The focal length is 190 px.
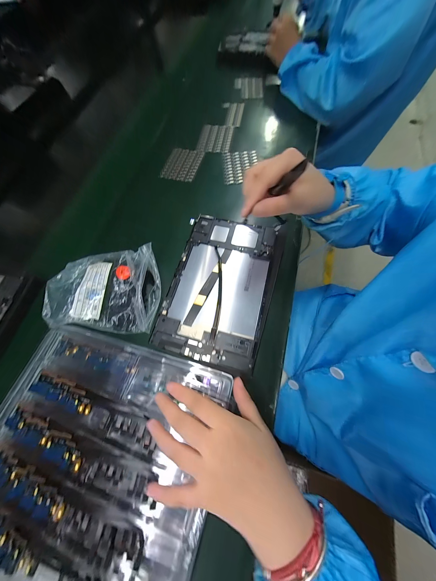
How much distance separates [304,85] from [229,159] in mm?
287

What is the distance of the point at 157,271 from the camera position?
0.310 metres

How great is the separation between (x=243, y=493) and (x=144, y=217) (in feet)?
2.048

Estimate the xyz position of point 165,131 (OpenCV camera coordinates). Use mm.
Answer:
(-237, -721, 851)

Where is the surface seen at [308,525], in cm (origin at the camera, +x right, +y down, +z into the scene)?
(6.8, 17.7, 14.1)

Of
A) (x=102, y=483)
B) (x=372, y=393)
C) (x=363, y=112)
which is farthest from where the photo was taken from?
(x=363, y=112)

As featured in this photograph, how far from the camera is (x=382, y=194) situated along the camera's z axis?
9.93 inches

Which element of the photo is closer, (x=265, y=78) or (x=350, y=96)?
(x=350, y=96)

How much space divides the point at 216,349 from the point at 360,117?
614mm

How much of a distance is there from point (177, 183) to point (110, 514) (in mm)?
520

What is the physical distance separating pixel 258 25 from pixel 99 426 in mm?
1184

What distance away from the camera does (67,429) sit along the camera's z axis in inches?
8.61

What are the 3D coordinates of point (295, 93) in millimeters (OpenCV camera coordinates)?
(200, -507, 483)

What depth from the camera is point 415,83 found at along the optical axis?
0.414 metres

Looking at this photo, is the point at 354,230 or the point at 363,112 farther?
the point at 363,112

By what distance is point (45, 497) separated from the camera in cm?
19.6

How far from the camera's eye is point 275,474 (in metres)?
0.158

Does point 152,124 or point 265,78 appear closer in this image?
point 265,78

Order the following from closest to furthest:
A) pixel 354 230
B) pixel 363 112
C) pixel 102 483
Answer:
1. pixel 102 483
2. pixel 354 230
3. pixel 363 112

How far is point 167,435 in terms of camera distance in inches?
7.32

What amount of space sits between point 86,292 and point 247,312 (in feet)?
0.805

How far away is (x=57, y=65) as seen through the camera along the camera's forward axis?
0.877m

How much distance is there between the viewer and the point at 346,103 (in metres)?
0.392
